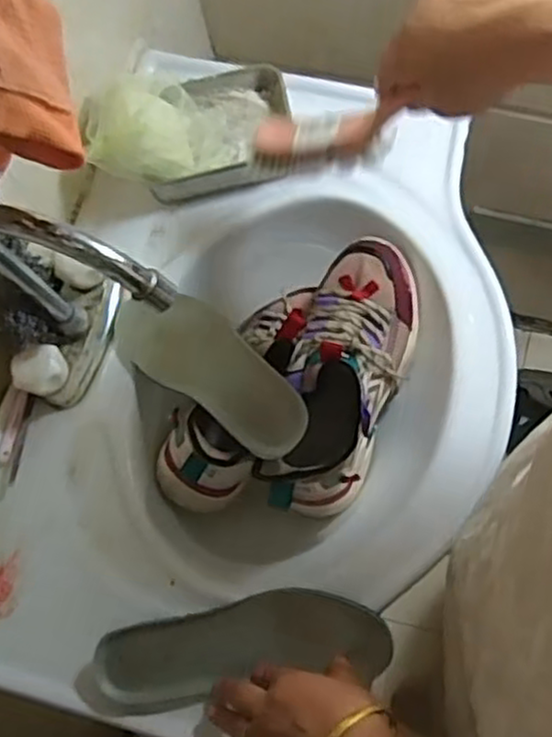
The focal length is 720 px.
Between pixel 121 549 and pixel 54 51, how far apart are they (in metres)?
0.366

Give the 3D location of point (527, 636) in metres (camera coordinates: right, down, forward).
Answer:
(0.094, 0.100, 0.252)

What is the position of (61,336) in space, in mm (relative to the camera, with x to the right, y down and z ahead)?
(-175, -22, 620)

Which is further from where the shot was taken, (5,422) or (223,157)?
(223,157)

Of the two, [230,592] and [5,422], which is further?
[5,422]

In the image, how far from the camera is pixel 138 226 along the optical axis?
705mm

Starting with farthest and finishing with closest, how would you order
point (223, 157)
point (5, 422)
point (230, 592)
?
point (223, 157) > point (5, 422) > point (230, 592)

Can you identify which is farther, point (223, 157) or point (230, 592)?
point (223, 157)

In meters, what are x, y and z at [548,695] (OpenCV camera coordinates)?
(0.091, 0.110, 0.225)

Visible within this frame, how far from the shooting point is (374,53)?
2.726 ft

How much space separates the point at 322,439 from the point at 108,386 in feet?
0.665

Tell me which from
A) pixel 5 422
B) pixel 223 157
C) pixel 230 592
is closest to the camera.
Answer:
pixel 230 592

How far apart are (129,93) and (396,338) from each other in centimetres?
30.7

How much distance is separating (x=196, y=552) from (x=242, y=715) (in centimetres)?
15.6

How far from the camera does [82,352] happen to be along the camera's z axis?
636 mm

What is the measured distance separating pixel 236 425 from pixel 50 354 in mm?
169

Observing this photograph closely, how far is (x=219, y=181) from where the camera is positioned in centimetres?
68.6

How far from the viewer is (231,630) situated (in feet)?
1.764

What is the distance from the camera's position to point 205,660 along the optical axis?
0.537m

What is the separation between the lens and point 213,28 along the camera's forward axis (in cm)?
88.2

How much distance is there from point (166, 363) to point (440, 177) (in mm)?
286

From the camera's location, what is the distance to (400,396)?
0.634 metres

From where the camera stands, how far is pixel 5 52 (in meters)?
0.355
